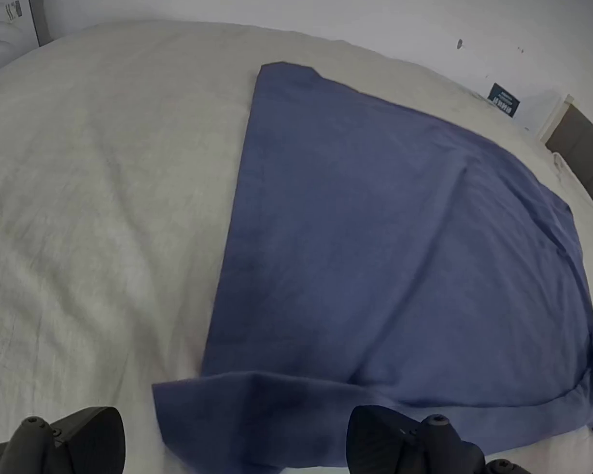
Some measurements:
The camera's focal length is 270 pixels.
Input: Checking: how far is pixel (x=468, y=293) from my camera right now?
Output: ~0.206 m
Input: Calculate the distance from pixel (x=468, y=293) to pixel (x=143, y=206).
Output: ~0.266 m
Input: Would you say pixel (x=454, y=203) sits under 0.1 m away from the camera?
Output: No
Input: I want to know how far pixel (x=5, y=371) is from the camera.
Output: ~0.078 m
Input: Checking: how far is pixel (x=114, y=121) from my camera right now?
Output: ~0.227 m
Input: Report the point-to-point distance between pixel (x=114, y=121) and pixel (x=32, y=332).
Output: ~0.222 m
Input: Of pixel (x=154, y=310) and pixel (x=143, y=206), which sits deeper in the scene?
Output: Pixel (x=143, y=206)
